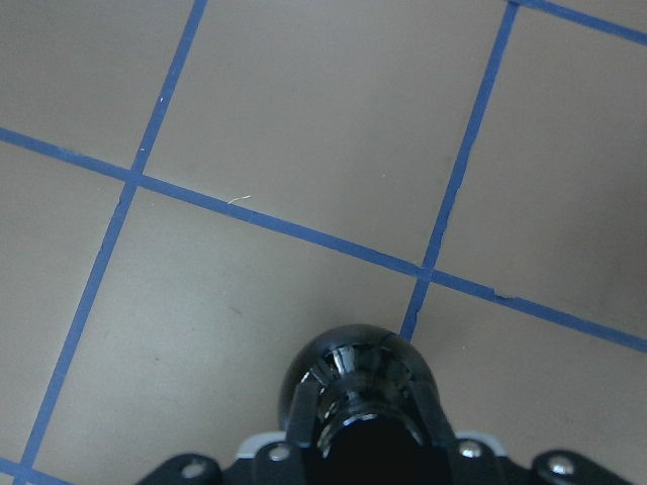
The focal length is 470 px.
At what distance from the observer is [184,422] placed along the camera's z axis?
354mm

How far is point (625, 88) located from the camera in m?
0.37

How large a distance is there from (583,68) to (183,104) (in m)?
0.32

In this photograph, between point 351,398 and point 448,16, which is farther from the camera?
point 448,16

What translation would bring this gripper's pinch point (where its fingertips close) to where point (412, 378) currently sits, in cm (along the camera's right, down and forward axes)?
(2.2, -0.4, 2.4)

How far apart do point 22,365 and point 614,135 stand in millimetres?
496

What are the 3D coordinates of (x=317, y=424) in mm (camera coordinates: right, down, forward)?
(-3, 52, 133)

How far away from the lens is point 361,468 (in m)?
0.12

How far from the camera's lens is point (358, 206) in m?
0.37

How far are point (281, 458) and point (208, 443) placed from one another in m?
0.27

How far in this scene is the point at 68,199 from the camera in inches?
14.49

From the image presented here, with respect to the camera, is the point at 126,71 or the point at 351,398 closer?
the point at 351,398

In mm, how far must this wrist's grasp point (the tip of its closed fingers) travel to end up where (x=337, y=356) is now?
30

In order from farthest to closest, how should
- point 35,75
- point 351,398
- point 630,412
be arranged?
1. point 35,75
2. point 630,412
3. point 351,398

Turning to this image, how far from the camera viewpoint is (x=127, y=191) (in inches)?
14.51

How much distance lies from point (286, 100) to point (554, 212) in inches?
9.03

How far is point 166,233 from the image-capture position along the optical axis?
1.200 ft

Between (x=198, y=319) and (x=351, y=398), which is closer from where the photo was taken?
(x=351, y=398)

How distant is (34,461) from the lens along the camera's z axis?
0.35m

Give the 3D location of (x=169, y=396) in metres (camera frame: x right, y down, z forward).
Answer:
(-0.121, 0.118, 0.355)

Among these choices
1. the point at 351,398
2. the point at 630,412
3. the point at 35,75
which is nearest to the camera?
the point at 351,398

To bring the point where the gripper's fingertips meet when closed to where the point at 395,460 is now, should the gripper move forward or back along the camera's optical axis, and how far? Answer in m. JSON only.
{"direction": "back", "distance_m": 0.037}

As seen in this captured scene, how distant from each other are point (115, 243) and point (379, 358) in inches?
10.38

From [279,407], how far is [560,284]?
9.90 inches

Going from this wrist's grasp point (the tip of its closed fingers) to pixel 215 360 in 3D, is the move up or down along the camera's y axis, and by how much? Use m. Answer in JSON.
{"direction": "down", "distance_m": 0.032}

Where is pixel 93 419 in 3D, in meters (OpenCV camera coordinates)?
(-0.178, 0.136, 0.354)

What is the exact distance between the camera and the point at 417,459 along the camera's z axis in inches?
4.97
